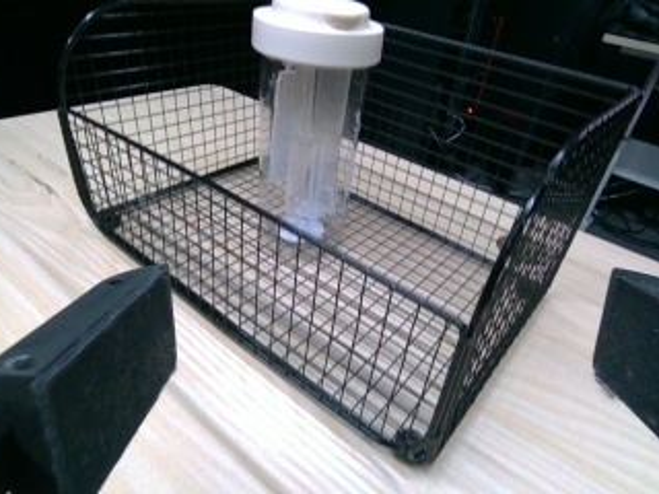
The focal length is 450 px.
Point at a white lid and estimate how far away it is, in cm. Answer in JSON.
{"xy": [320, 33], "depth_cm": 25.7}
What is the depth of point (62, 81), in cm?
31.0
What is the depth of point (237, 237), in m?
0.38
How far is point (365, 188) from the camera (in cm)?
48.1
